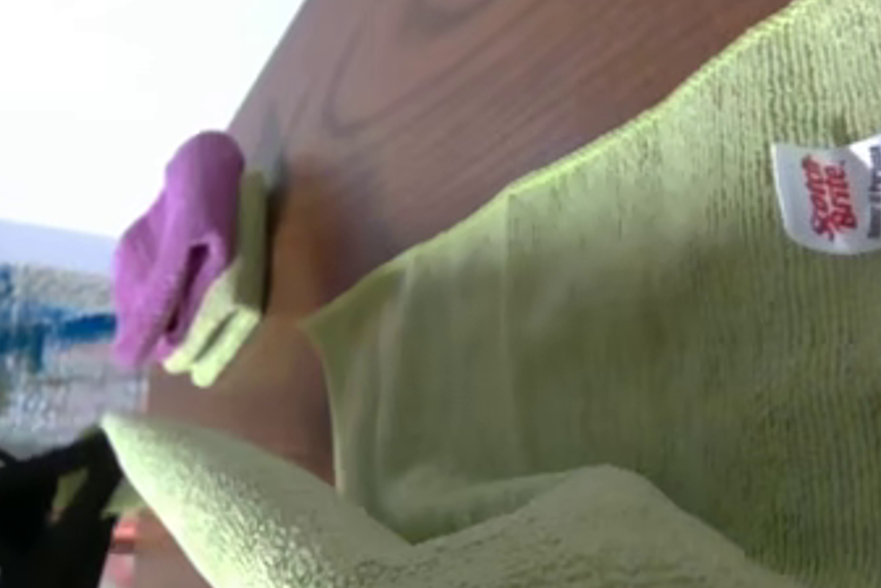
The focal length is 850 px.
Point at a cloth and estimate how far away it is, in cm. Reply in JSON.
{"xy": [714, 450], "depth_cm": 17.9}
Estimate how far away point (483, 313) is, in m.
0.273
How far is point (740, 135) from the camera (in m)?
0.179
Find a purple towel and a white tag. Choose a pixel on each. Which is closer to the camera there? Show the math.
Purple towel: at (179, 240), depth ≈ 50.9 cm
White tag: at (871, 195), depth ≈ 15.0 cm
Depths: 15.0 < 50.9
Answer: white tag
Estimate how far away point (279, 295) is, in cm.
51.0
